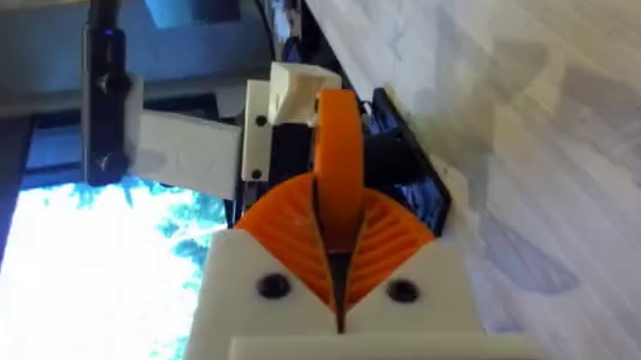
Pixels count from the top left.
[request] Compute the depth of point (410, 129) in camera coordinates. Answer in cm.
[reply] approx. 50.1 centimetres
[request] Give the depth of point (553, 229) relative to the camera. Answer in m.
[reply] approx. 0.300 metres
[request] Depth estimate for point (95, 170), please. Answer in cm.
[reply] approx. 35.3 centimetres
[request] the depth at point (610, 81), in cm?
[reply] approx. 23.5 centimetres
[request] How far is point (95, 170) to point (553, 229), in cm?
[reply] approx. 34.5 centimetres
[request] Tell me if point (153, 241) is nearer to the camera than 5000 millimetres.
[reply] yes
